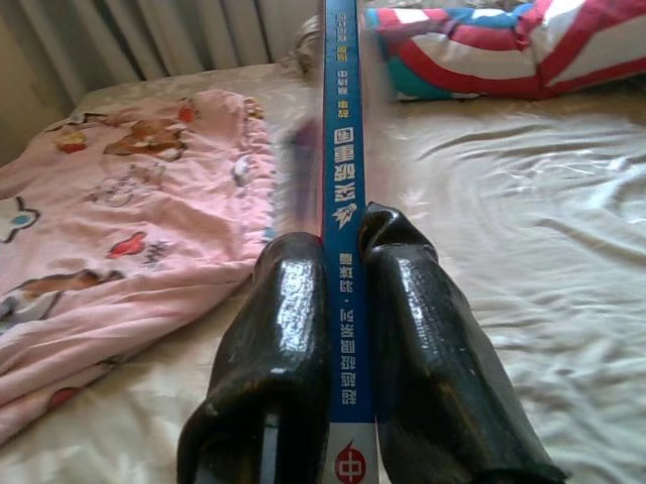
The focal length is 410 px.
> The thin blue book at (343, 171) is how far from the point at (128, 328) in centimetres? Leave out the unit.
46.8
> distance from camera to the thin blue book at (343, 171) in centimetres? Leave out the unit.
9.7
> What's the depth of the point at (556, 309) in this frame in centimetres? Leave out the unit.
48.9
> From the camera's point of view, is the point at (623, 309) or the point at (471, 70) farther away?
point at (471, 70)
